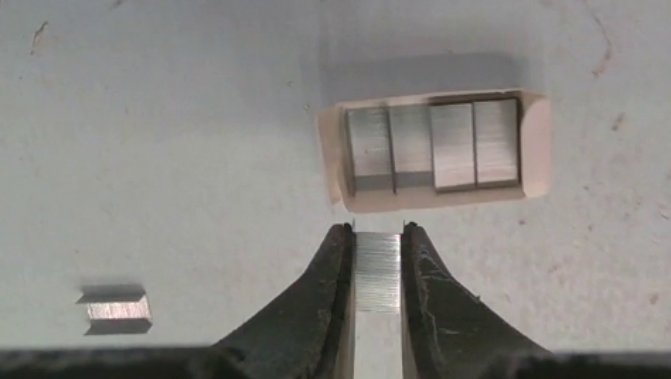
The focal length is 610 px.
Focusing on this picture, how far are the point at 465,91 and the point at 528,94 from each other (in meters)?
0.018

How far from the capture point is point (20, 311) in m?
0.221

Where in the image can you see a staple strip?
[377, 273]

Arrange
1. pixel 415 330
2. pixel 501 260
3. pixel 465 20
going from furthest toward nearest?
pixel 501 260, pixel 465 20, pixel 415 330

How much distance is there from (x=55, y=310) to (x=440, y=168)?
141 mm

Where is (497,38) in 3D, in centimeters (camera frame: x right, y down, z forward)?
(4.7, -4.4, 17.2)

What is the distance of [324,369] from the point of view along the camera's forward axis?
7.2cm

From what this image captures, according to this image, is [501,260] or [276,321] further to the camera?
[501,260]

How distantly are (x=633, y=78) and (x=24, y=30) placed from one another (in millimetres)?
181

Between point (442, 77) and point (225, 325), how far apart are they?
0.368ft

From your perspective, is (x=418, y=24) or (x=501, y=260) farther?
(x=501, y=260)

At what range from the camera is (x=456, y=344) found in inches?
3.09

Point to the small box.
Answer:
(432, 150)

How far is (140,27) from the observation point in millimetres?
183

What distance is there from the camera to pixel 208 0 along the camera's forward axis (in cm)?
17.8

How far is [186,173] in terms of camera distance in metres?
0.197

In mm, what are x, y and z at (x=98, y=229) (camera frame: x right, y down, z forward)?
(-77, 13, 207)

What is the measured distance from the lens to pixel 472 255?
196 mm

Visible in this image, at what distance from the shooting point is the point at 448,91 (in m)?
0.178
